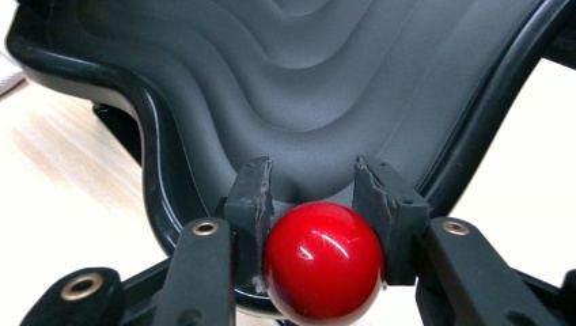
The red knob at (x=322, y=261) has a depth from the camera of 7.0 centimetres.
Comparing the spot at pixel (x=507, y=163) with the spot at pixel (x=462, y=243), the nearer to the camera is the spot at pixel (x=462, y=243).
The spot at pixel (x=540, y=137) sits 28.2 centimetres from the camera.
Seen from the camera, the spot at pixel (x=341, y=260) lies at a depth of 7.0 centimetres.
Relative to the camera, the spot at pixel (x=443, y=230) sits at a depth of 6.7 centimetres.
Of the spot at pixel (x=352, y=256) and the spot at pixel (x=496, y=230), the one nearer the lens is the spot at pixel (x=352, y=256).
